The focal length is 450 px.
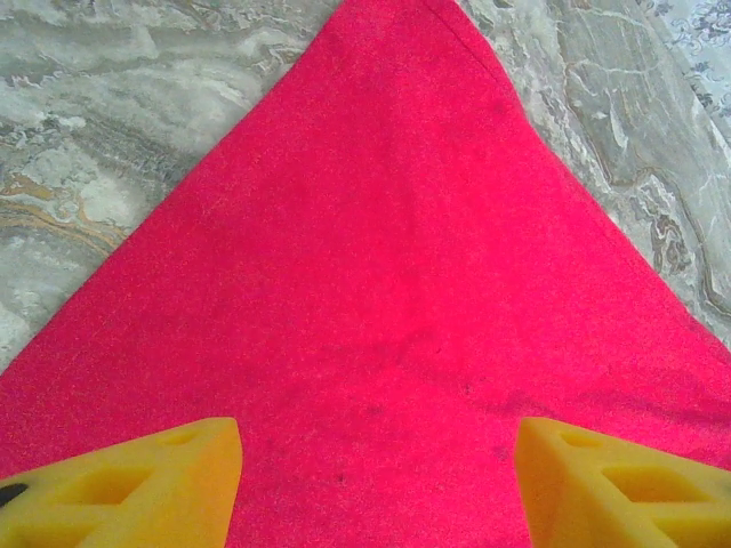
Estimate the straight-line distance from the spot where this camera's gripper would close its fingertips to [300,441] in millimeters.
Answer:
102

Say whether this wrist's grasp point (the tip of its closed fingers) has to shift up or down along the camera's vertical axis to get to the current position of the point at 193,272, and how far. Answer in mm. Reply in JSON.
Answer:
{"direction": "up", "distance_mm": 36}

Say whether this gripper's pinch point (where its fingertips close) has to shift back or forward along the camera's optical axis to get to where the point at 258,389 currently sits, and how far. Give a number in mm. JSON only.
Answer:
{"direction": "forward", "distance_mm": 85}

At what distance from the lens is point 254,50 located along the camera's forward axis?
0.189 metres

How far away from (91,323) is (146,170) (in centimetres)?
5.9

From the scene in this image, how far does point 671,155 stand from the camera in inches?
13.32

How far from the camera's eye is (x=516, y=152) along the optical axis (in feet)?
0.830

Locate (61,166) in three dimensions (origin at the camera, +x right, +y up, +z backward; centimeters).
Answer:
(-10.7, 3.8, -15.4)

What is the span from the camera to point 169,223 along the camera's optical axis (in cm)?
16.7

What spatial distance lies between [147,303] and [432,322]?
0.412 ft

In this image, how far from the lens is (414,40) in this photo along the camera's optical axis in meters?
0.225

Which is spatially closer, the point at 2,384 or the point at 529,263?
the point at 2,384

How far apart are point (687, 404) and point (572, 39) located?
261 mm

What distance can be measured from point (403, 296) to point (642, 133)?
0.240 meters

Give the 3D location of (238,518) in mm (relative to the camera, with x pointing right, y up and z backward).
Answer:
(-51, -93, -170)

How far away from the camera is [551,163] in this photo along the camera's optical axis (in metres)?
0.266

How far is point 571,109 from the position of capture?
0.936 ft

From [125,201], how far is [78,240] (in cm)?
2.1

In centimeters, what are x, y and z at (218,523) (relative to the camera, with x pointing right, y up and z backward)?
(-2.9, -4.7, -8.3)

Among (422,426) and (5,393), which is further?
(422,426)

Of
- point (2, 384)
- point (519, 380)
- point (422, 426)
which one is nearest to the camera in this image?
point (2, 384)

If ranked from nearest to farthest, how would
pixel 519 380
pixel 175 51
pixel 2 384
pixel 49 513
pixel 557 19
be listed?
pixel 49 513, pixel 2 384, pixel 175 51, pixel 519 380, pixel 557 19

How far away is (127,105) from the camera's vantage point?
16.5 centimetres

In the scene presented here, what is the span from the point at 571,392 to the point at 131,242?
0.241 meters

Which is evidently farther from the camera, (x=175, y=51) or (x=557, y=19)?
(x=557, y=19)

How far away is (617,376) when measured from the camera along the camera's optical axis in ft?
0.918

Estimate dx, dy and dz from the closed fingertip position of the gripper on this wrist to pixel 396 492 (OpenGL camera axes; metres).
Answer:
(0.010, -0.064, -0.109)
